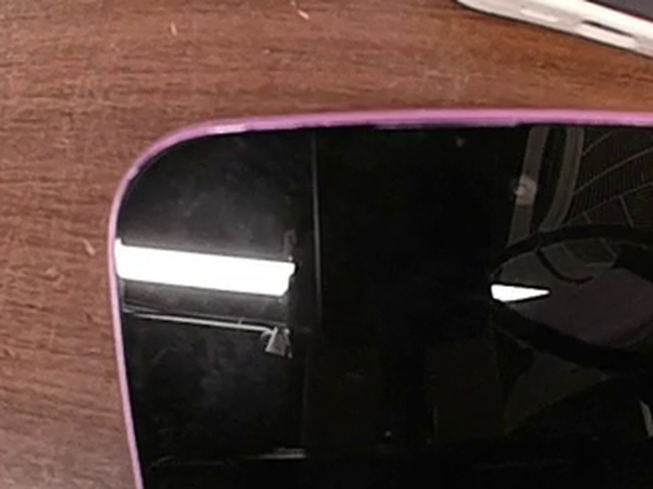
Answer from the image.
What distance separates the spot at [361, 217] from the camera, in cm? 8 centimeters
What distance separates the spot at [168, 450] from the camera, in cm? 8 centimeters
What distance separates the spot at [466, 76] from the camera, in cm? 12 centimeters
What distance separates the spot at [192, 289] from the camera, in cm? 8 centimeters
